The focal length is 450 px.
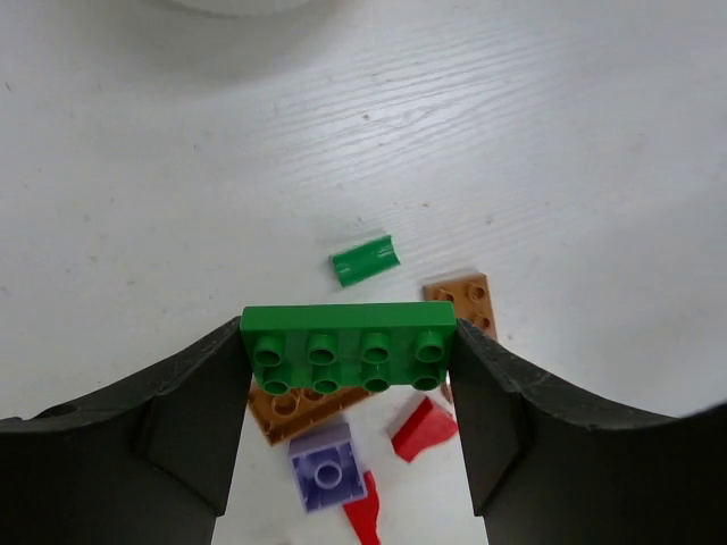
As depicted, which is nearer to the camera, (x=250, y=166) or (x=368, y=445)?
(x=250, y=166)

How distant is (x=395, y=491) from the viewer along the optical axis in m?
0.242

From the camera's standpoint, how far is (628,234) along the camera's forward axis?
24.2 centimetres

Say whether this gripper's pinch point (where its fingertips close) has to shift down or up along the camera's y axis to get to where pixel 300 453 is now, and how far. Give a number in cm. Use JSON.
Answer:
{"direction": "down", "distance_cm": 6.7}

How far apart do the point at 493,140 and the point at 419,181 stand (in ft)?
0.145

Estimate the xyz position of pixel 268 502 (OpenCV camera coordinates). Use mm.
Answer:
(-52, 119, 234)

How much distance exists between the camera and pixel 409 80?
0.220 m

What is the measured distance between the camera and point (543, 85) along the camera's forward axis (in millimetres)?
228

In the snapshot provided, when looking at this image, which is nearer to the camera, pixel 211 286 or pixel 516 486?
pixel 516 486

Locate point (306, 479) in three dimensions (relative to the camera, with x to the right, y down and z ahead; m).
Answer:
(-0.030, 0.098, 0.215)

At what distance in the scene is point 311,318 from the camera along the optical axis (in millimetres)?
132

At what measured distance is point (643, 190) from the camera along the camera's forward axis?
9.47 inches

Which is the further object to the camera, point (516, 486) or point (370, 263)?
point (370, 263)

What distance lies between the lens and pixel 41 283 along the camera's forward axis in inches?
8.28

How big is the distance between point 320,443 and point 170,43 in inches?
7.96

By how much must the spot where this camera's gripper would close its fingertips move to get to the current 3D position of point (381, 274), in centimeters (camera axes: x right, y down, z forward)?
(1.3, -1.9, 7.9)

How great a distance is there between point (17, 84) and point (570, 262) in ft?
0.931

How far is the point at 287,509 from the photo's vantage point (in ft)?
0.774

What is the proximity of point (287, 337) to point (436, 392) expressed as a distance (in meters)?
0.129

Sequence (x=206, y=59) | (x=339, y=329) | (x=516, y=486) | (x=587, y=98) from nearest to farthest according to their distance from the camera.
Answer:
(x=516, y=486) < (x=339, y=329) < (x=206, y=59) < (x=587, y=98)

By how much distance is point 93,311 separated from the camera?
214 mm

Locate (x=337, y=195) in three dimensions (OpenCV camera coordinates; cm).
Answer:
(-1.4, -4.1, 22.2)

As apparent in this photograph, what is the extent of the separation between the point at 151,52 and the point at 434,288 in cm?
17.5

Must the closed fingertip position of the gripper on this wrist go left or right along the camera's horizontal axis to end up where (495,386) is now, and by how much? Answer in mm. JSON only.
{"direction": "right", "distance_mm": 33}

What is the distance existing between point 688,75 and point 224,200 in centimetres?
25.4

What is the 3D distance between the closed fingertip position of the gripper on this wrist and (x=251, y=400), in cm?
9.5

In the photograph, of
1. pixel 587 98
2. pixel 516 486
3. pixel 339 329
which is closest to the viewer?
pixel 516 486
